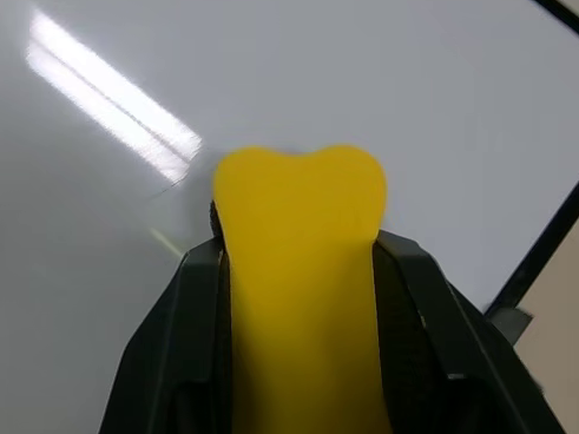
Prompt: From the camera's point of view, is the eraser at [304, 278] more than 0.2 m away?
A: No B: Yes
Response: A

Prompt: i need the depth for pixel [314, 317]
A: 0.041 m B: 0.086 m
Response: B

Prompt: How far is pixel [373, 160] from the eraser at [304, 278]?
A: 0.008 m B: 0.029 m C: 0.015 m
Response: B

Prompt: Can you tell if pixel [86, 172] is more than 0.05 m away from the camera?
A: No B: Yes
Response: B

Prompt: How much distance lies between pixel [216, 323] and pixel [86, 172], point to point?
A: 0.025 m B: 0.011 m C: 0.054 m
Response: C

